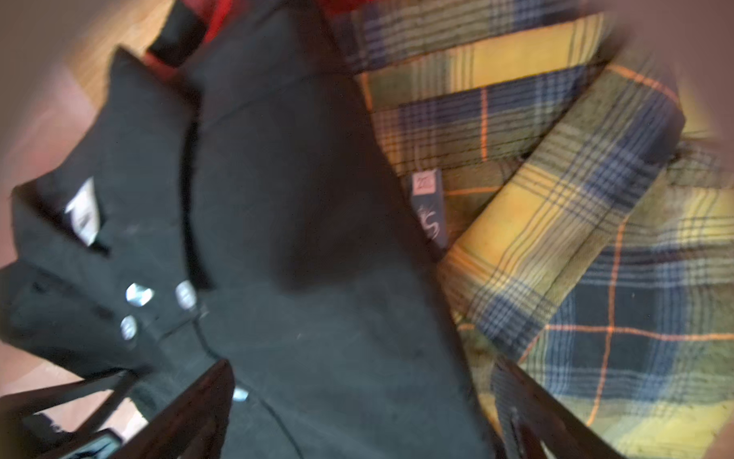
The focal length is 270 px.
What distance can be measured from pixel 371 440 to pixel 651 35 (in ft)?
0.653

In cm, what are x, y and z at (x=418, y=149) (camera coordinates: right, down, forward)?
(2.4, -3.6, 12.9)

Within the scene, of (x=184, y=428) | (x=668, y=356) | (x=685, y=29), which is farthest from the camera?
(x=668, y=356)

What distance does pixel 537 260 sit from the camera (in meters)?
0.121

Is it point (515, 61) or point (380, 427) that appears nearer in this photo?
point (515, 61)

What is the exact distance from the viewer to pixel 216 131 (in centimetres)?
10.7

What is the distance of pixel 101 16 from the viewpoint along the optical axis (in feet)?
0.694

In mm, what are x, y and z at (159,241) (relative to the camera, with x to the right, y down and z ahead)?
(-100, 5, 130)

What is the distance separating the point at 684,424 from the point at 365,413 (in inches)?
5.71

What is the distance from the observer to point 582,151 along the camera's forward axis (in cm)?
10.6

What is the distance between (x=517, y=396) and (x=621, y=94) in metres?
0.106

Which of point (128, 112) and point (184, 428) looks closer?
point (184, 428)

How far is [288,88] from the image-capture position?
10.7 cm

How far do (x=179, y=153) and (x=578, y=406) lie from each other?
0.713 ft

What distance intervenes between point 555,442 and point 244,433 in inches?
7.72

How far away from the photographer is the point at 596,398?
13.6 cm

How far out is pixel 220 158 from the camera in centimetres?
10.9

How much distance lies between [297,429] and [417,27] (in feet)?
0.677

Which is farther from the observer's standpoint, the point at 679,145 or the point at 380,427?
the point at 380,427

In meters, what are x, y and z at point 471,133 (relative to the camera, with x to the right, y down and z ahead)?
(0.047, -0.041, 0.122)

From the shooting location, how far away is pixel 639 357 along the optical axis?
0.125 m

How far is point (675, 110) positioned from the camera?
0.324 feet

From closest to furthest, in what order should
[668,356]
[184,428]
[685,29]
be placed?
[184,428] < [685,29] < [668,356]
